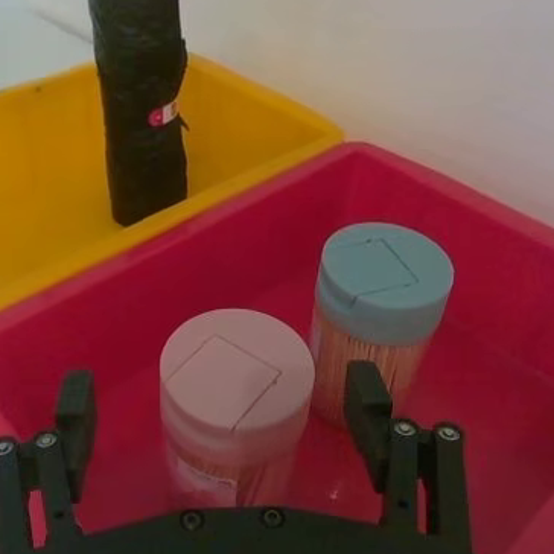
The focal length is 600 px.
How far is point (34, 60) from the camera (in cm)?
58.9
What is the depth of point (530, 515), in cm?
23.7
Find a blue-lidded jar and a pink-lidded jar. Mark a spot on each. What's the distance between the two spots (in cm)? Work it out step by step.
Blue-lidded jar: pixel (382, 305), depth ≈ 21.6 cm
Pink-lidded jar: pixel (236, 399), depth ≈ 18.4 cm
Gap across the image ≈ 6.1 cm
Depth gap = 21.6 - 18.4 = 3.2 cm
Total distance = sqrt(gap across the image^2 + depth gap^2) = sqrt(6.1^2 + 3.2^2) = 6.9 cm
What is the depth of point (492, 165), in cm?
34.8
